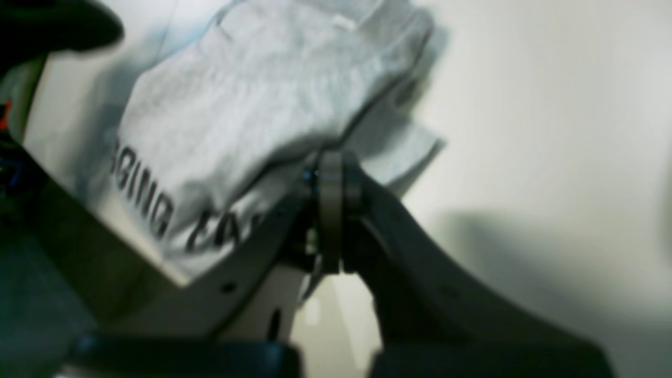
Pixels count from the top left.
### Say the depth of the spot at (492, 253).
It's about 16.5 cm away.

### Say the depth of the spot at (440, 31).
I'd estimate 18.9 cm.

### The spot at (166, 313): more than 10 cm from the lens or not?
no

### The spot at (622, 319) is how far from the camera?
14.0 cm, roughly.

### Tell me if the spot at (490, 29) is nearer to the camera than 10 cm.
no

